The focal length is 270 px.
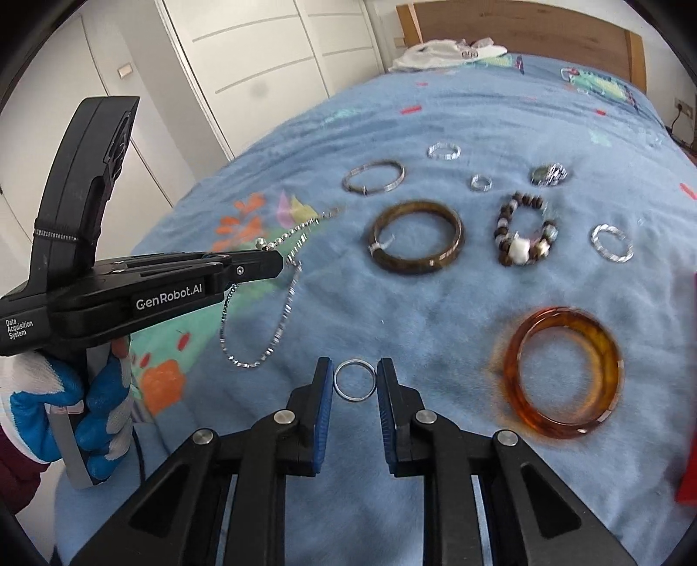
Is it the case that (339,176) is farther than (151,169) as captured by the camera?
No

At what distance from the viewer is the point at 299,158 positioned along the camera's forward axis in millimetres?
367

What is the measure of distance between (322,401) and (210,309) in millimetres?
186

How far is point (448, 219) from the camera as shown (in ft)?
0.655

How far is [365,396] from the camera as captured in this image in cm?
13.2

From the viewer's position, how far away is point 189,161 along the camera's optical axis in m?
1.168

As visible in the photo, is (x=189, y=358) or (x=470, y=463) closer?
(x=470, y=463)

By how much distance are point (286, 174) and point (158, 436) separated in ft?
1.161

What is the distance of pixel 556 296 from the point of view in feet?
0.435

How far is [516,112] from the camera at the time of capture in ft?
1.062

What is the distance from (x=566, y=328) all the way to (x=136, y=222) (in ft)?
5.724

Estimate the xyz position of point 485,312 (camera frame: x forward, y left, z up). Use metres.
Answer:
(0.147, -0.078, -0.009)

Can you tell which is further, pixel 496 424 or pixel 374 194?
pixel 374 194

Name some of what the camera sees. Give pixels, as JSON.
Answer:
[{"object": "small silver ring", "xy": [355, 379]}, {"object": "beaded bracelet", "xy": [522, 235]}, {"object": "amber bangle", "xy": [564, 372]}]

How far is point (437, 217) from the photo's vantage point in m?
0.206

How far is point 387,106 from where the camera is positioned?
1.504 ft

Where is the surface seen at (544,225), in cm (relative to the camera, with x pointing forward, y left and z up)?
(16.2, -14.5, 5.4)

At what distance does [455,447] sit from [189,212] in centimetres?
56.5
